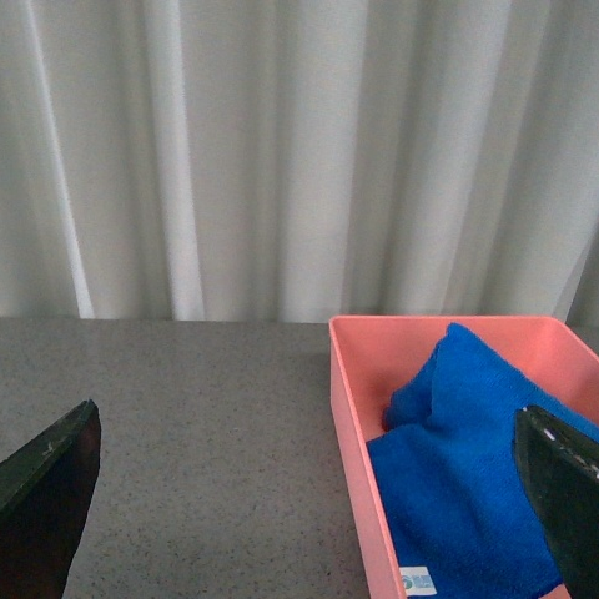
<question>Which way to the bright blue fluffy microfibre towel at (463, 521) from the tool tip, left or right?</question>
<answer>right</answer>
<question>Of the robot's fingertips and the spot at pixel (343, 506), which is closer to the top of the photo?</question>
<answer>the robot's fingertips</answer>
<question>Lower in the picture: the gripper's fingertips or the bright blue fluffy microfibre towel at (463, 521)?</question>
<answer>the bright blue fluffy microfibre towel at (463, 521)</answer>
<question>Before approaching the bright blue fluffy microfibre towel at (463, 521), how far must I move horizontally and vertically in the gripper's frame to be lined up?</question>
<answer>142 millimeters to the right / 248 millimeters down</answer>
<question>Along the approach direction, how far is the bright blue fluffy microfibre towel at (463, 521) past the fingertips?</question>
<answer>159 millimeters</answer>
